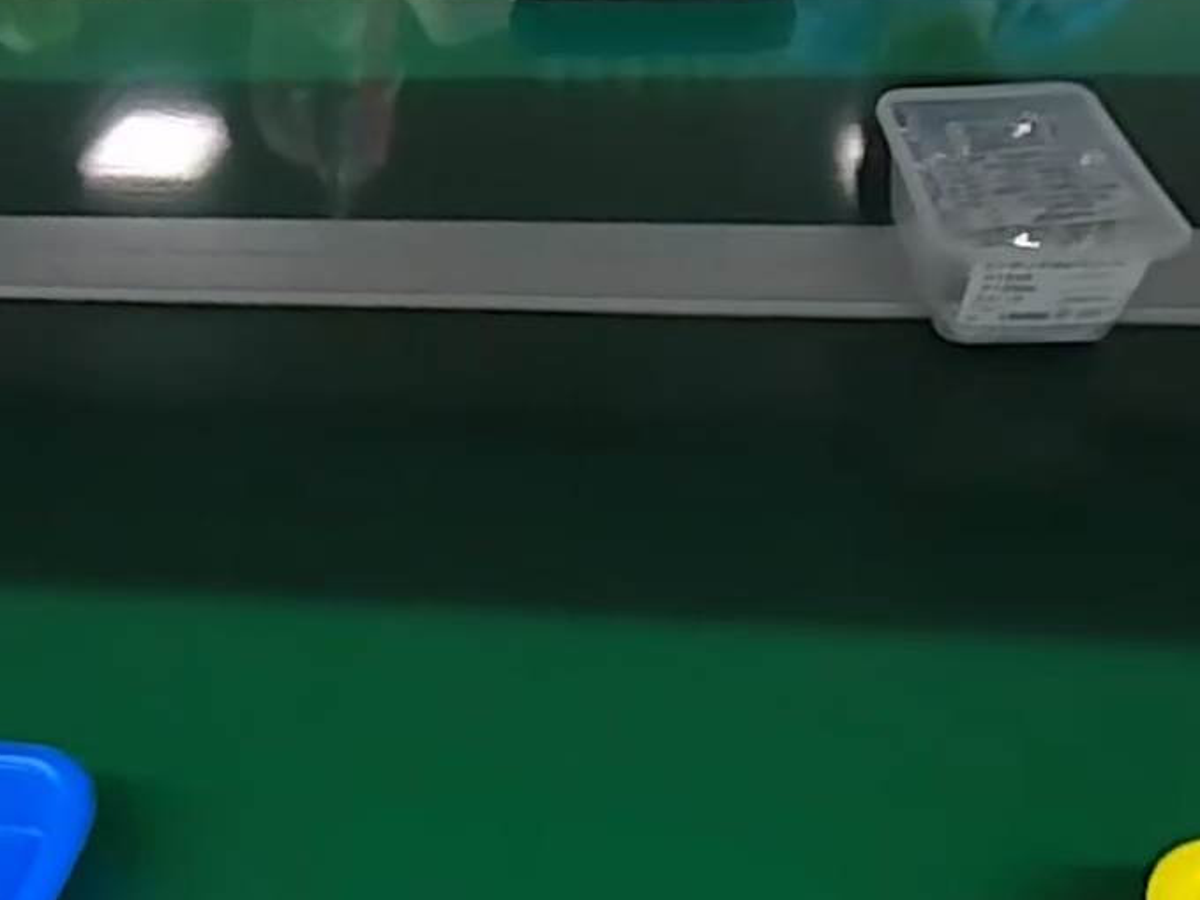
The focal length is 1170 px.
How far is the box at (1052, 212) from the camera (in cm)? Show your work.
Endpoints: (893, 220), (1188, 220)
Physical size ≈ 15.5 cm
Size in pixels = 1188 - 893 = 295 px
Distance = focal length × physical size / size in pixels = 1170 × 15.5 / 295 = 61.5 cm
